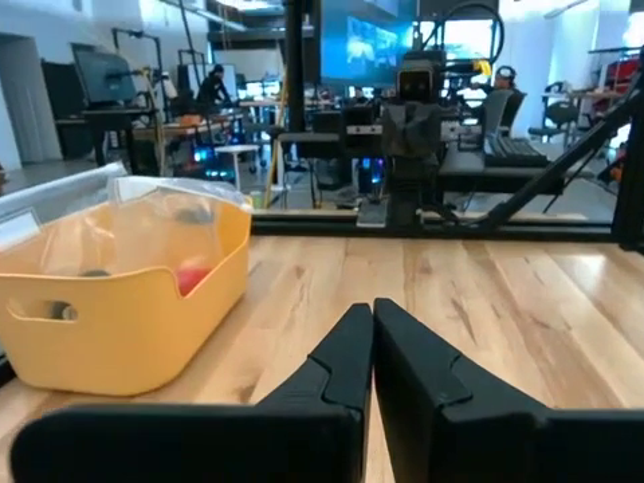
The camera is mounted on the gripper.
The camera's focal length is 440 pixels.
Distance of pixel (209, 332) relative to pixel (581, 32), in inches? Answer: about 221.1 inches
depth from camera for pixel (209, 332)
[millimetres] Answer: about 456 millimetres
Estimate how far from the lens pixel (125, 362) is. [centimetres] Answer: about 36.2 centimetres
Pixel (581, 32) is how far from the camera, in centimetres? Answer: about 461.7 centimetres
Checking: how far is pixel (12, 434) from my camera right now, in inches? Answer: about 13.6 inches
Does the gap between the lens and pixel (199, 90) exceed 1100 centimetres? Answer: no
